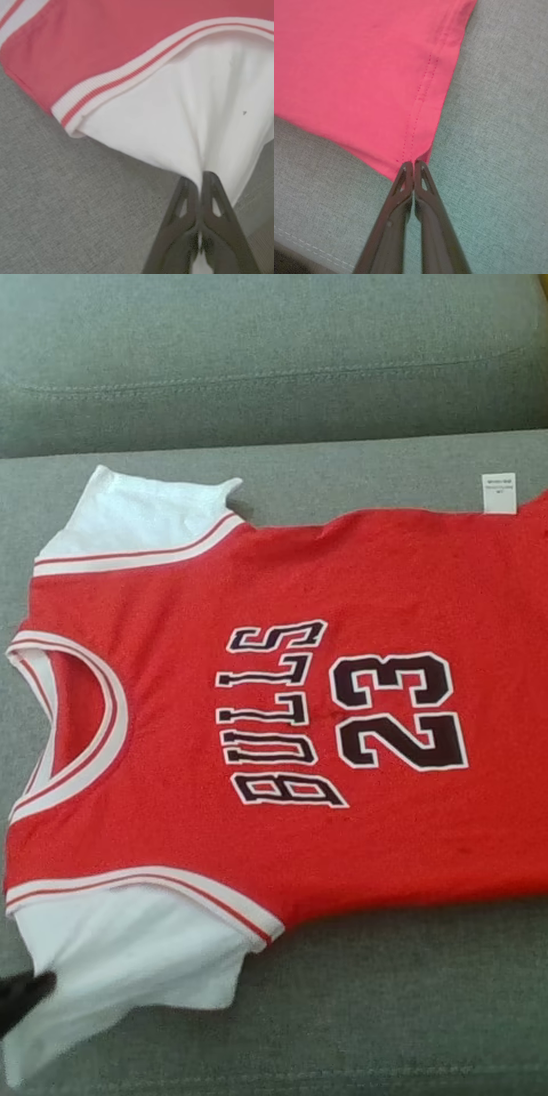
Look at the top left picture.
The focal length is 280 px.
What depth would a depth sensor at the camera report for the spot at pixel (68, 88)? Tell me briefly.
Relative to the camera, the spot at pixel (68, 88) sits at a depth of 14.2cm.

What depth would a depth sensor at the camera report for the spot at pixel (109, 210)? Tell me briefly.
Relative to the camera, the spot at pixel (109, 210) sits at a depth of 17.3cm.

What depth would a depth sensor at the camera report for the spot at pixel (69, 11)? Tell me briefly.
Relative to the camera, the spot at pixel (69, 11) sits at a depth of 17.4cm.

What depth would a depth sensor at the camera report for the spot at pixel (88, 74)? Tell me briefly.
Relative to the camera, the spot at pixel (88, 74) sits at a depth of 14.8cm.

